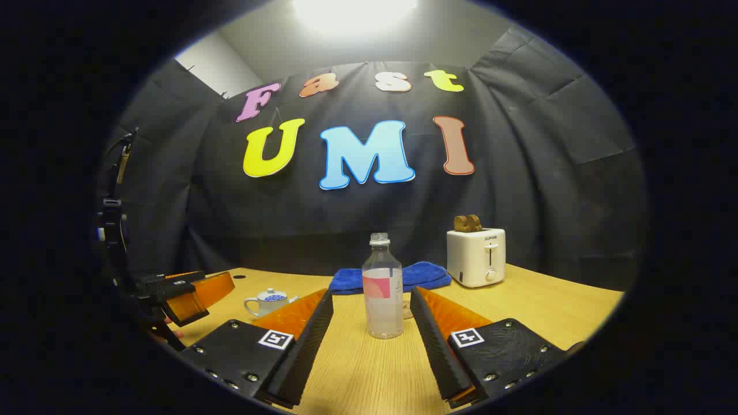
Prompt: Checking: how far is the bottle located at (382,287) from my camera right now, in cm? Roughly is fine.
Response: Approximately 22cm.

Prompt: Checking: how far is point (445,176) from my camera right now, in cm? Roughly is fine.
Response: Approximately 61cm.

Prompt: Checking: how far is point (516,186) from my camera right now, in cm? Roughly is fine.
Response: Approximately 58cm.

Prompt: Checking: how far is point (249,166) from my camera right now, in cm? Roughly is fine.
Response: Approximately 64cm.

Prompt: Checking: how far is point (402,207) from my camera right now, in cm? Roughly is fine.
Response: Approximately 60cm.

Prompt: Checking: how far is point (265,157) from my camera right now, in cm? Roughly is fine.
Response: Approximately 66cm.

